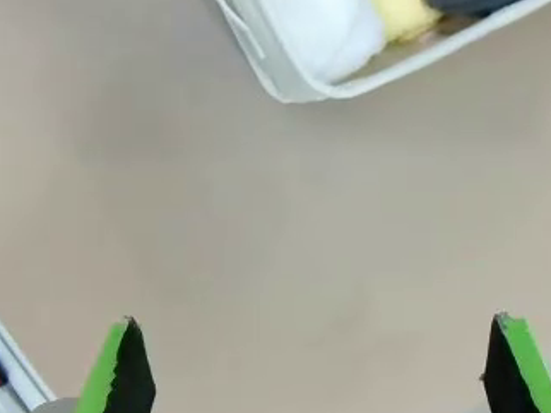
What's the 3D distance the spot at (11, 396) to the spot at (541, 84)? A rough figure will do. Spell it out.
Sixty-three centimetres.
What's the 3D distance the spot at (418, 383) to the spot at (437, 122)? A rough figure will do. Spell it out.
Twenty-four centimetres.
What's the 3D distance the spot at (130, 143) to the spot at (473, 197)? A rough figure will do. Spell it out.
Thirty centimetres.
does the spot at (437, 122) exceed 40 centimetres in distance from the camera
Yes.
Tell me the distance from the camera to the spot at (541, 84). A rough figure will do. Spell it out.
Fifty-three centimetres.
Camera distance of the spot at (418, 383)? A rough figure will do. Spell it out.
Fifty-six centimetres.
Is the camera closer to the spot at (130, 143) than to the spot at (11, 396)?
Yes.
